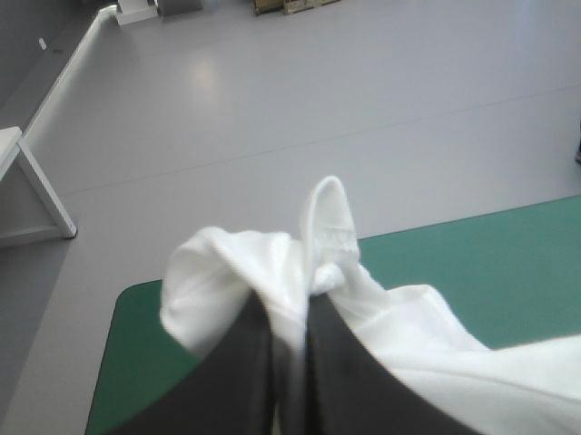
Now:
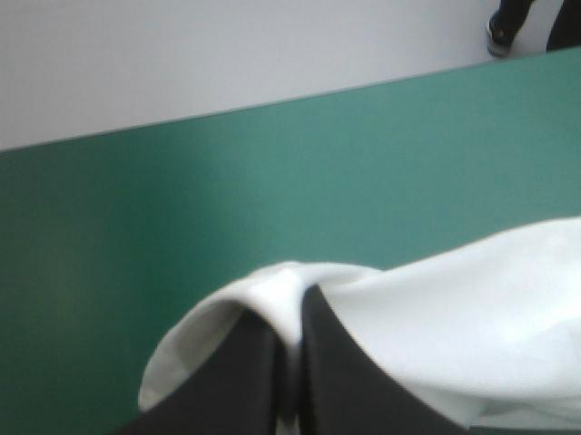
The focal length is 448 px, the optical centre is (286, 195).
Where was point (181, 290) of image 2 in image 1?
hidden
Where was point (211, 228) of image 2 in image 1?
hidden
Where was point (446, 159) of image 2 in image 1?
[496, 287]
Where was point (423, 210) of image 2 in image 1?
[475, 331]
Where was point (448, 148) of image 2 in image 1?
[498, 276]
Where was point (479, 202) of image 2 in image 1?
[528, 324]
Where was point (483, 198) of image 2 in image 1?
[532, 321]
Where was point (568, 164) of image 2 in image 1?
out of view
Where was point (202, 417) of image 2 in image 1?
on the gripper
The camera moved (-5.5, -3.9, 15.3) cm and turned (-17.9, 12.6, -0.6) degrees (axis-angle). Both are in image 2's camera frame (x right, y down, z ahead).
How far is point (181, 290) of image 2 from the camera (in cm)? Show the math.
Same point in image 1: hidden, so can't triangulate
Depth by eye ≈ 50.6 cm
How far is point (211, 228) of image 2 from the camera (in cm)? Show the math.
Same point in image 1: hidden, so can't triangulate
Depth by eye ≈ 55.1 cm
